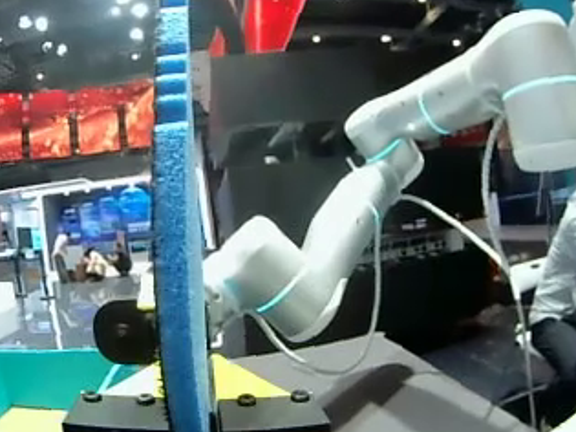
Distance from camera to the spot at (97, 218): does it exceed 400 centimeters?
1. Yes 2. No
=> 1
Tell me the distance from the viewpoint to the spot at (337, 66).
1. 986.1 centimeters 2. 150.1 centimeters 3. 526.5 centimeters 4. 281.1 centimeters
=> 4
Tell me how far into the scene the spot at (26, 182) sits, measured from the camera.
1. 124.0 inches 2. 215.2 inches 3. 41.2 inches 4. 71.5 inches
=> 2
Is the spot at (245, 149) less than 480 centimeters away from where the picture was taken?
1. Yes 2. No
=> 1
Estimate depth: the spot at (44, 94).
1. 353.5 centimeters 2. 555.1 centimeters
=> 2
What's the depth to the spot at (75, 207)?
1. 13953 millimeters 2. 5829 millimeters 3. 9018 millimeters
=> 2
